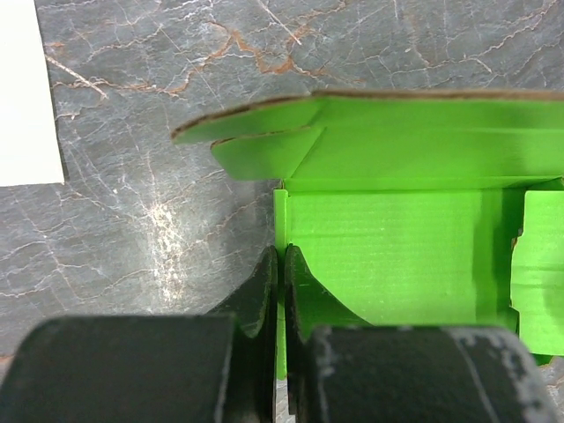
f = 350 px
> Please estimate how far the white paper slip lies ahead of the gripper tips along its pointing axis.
~0.030m
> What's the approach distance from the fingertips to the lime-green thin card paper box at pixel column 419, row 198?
~0.031m
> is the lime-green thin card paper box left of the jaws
No
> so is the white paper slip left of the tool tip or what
Yes
